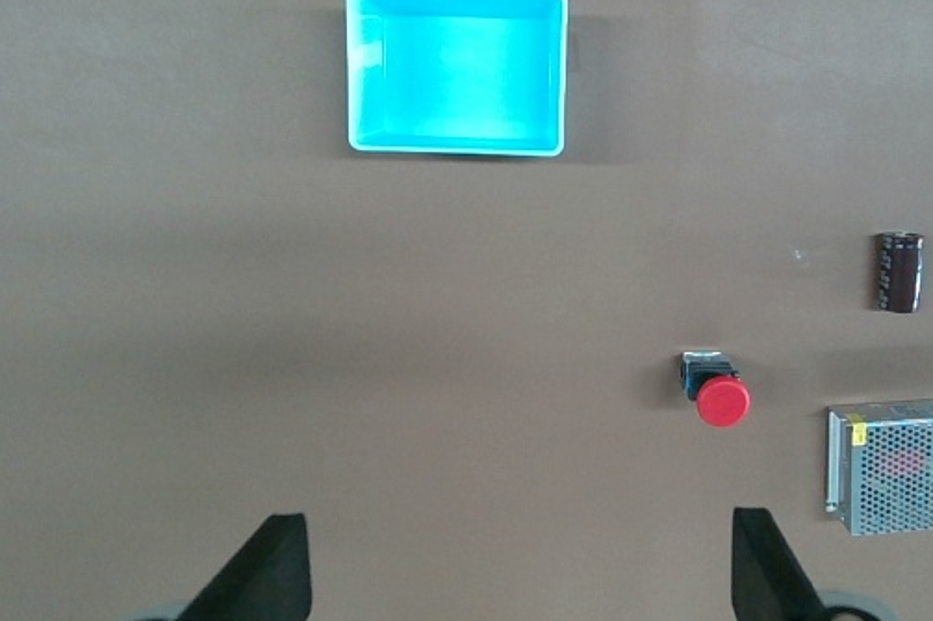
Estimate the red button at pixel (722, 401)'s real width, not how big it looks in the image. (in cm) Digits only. 3.9
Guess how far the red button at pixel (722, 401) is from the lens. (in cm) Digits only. 51.8
